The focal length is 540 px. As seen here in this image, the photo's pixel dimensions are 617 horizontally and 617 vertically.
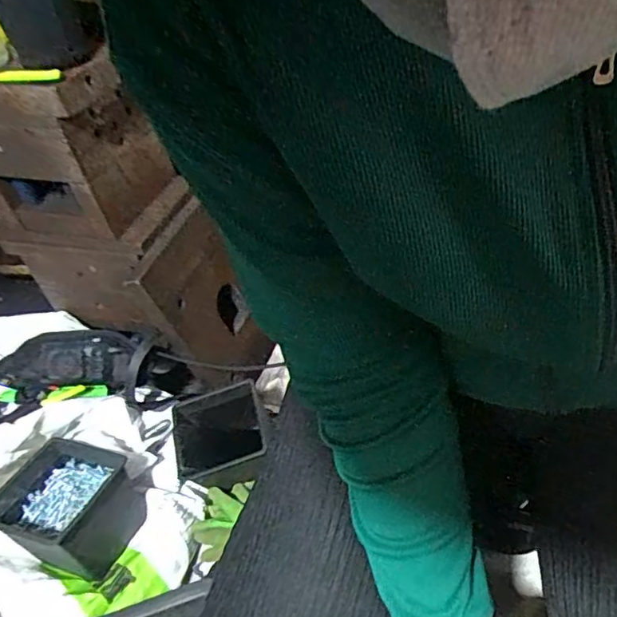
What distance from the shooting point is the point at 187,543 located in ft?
2.512

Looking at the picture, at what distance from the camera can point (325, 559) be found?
1.208 feet

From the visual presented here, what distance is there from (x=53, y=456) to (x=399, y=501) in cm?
57.5

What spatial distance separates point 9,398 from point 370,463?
62.9 centimetres

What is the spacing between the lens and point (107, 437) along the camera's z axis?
0.804 meters

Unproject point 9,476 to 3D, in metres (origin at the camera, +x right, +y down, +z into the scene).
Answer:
(-0.366, 0.216, 0.739)

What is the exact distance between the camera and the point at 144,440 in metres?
0.812

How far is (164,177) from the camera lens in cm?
87.9

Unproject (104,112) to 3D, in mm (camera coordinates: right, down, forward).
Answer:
(-253, -249, 769)

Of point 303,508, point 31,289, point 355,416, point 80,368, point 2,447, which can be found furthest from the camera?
point 31,289

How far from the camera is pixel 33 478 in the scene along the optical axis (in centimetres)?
74.2

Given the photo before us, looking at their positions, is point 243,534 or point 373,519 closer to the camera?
point 373,519

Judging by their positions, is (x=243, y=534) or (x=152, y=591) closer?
(x=243, y=534)

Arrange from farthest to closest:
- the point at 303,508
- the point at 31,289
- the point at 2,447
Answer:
1. the point at 31,289
2. the point at 2,447
3. the point at 303,508

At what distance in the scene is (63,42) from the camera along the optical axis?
27.21 inches

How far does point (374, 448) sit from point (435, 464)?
0.044 meters

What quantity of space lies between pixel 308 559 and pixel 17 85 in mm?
615

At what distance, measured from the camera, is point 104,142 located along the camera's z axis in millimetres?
771

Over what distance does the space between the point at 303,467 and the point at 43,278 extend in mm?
639

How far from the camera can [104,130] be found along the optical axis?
0.770 metres

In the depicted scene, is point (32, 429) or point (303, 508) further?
point (32, 429)

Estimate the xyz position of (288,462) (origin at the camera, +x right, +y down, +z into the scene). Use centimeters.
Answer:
(-1.2, 12.1, 42.0)

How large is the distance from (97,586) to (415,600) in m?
0.519
